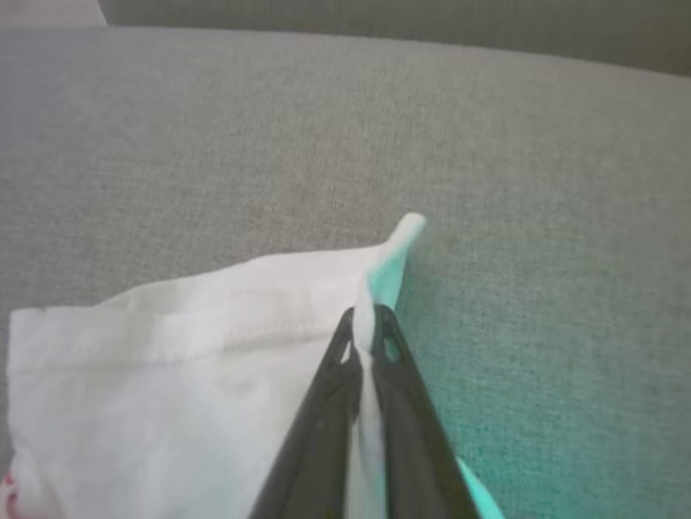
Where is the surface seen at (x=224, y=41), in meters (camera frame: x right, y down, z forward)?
(-0.055, -0.100, 0.172)

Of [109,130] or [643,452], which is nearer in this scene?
[643,452]

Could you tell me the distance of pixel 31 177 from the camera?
0.148 metres

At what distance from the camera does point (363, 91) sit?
0.148 metres

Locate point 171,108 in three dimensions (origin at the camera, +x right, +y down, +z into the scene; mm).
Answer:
(-72, -62, 155)

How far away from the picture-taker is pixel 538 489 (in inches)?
3.57

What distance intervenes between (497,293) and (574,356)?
0.029 m

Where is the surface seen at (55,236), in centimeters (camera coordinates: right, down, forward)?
(-10.8, -0.9, 13.6)

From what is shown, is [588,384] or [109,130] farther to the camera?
[109,130]

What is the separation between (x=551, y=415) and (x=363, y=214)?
0.282ft

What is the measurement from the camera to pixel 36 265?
0.132 metres

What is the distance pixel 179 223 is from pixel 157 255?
0.53 inches

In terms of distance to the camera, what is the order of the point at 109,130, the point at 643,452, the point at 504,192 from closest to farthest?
the point at 643,452 < the point at 504,192 < the point at 109,130

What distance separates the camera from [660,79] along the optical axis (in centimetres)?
13.9

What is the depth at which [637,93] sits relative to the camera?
0.136 meters

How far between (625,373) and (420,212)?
81 millimetres

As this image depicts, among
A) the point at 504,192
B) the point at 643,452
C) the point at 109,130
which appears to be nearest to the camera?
the point at 643,452

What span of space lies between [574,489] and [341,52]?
181 mm

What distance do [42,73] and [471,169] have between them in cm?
20.2

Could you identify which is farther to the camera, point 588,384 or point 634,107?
point 634,107

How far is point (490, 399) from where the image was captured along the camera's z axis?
10.0 centimetres

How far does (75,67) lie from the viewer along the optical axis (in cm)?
17.4

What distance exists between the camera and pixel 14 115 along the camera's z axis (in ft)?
0.542
